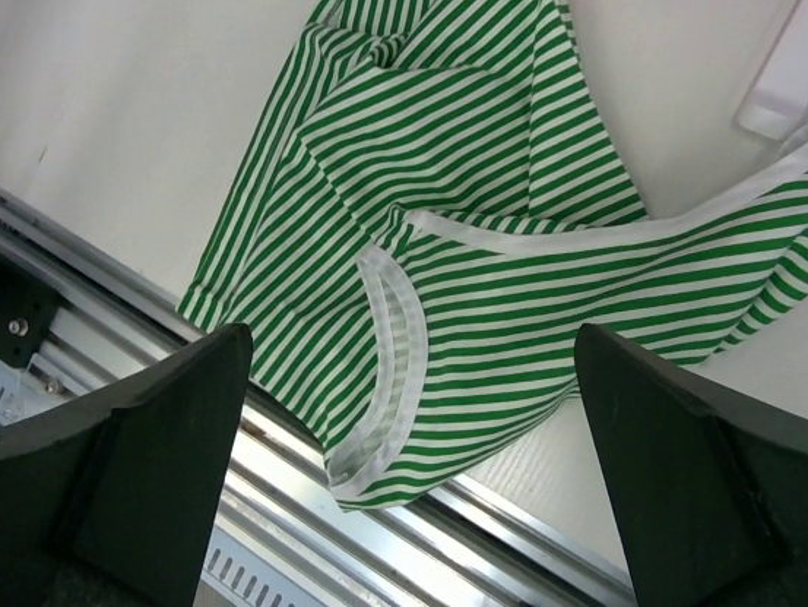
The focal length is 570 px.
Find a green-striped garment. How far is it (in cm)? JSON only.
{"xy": [433, 215], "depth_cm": 34.2}
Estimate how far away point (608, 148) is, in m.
0.33
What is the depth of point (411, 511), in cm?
37.7
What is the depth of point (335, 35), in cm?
39.9
